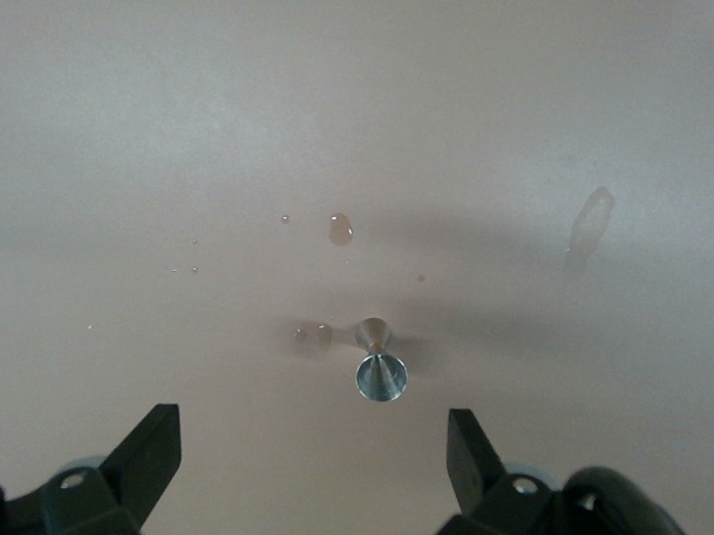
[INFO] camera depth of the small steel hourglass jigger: 437 mm
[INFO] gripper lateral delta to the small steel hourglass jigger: right 48 mm
